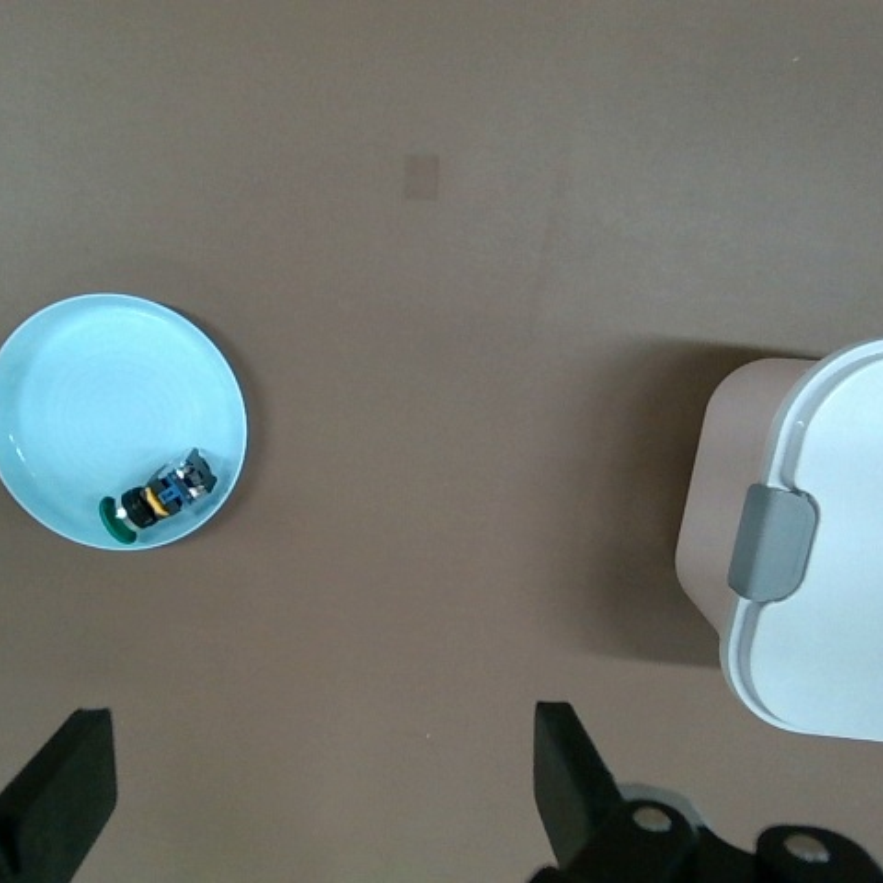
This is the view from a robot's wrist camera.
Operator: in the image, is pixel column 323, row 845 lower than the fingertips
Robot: Yes.
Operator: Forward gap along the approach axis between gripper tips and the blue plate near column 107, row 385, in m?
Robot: About 0.356 m.
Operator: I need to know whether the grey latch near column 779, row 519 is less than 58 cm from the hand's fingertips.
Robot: Yes.
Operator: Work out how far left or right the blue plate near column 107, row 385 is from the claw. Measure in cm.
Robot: Left 18.2 cm.
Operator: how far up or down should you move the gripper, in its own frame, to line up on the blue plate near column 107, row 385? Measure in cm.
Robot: Up 7.8 cm.
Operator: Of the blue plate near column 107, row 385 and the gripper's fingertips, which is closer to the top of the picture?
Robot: The blue plate near column 107, row 385.
